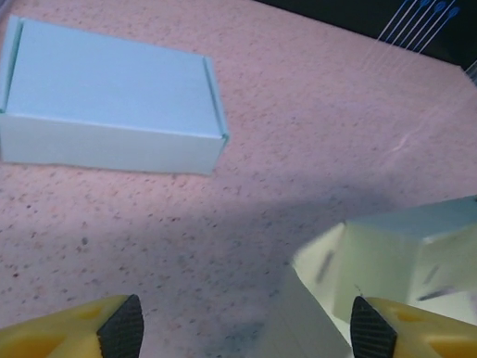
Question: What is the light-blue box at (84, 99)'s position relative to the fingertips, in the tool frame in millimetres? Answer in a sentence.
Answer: That's 110 mm left, 13 mm up and 171 mm forward.

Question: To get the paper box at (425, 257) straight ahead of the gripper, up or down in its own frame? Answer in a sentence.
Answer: To aim directly at the paper box at (425, 257), the end effector must shift, in its own frame, down.

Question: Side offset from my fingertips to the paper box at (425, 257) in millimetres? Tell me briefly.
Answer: 75 mm right.

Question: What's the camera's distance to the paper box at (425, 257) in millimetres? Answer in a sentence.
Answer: Its depth is about 150 mm.

